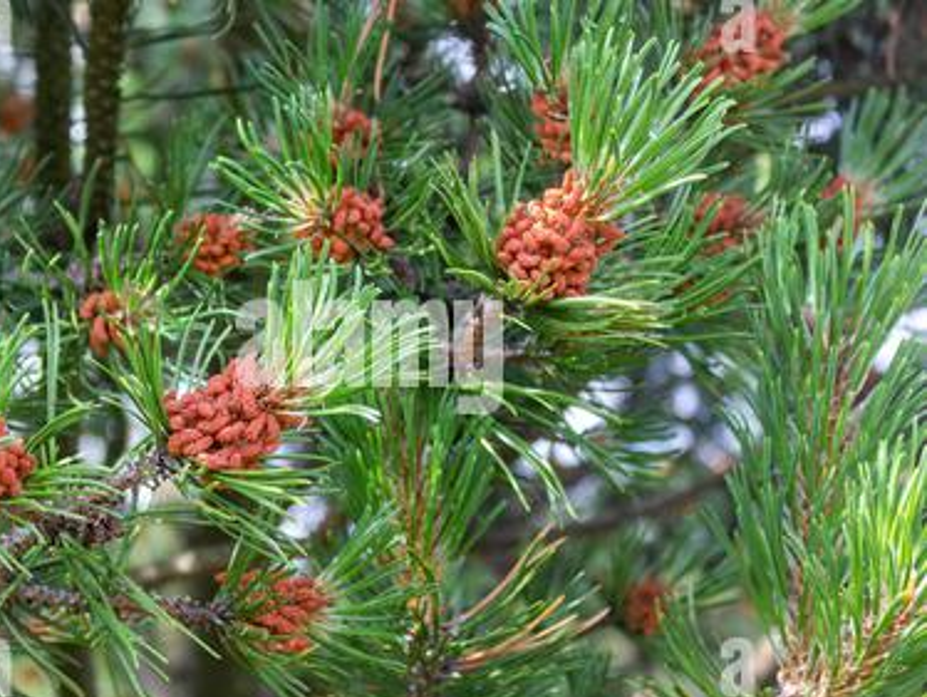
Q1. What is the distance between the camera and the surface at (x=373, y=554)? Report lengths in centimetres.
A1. It's roughly 81.1 cm from the lens.

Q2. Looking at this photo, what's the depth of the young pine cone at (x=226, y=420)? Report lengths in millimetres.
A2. 729 mm from the camera.

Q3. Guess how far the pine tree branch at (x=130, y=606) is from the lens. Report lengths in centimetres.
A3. Maybe 82.1 cm.

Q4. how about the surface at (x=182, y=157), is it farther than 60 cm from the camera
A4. Yes

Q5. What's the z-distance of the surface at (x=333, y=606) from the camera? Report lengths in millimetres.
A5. Maybe 817 mm.

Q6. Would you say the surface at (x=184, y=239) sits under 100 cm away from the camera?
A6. Yes

